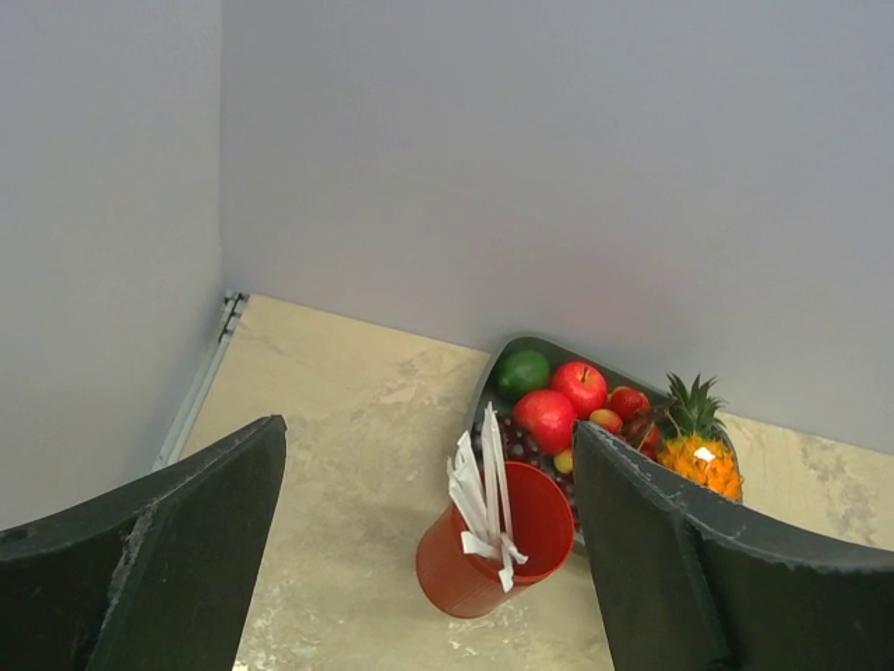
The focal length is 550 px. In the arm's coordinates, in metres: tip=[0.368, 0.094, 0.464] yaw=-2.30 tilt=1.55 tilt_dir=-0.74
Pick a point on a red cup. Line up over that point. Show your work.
Red cup: pixel (457, 580)
Where the gripper would land: below the picture
Offset right in the picture ≈ 0.117 m
Offset up in the picture ≈ 0.073 m
Picture right, in the arm's axes = (cos(yaw), sin(yaw)) = (cos(-2.30), sin(-2.30)) = (-0.666, -0.746)
Picture up, in the arm's axes = (-sin(yaw), cos(yaw)) = (0.746, -0.666)
Move = offset right × picture right + offset up × picture up = 0.117 × (-0.666, -0.746) + 0.073 × (0.746, -0.666) = (-0.023, -0.136) m
New position = tip + move = (0.368, 0.094) + (-0.023, -0.136) = (0.345, -0.042) m
Distance to move = √((-0.023)² + (-0.136)²) = 0.138 m
Lined up before moving (within 0.02 m)? 0.138 ≥ 0.02, so no
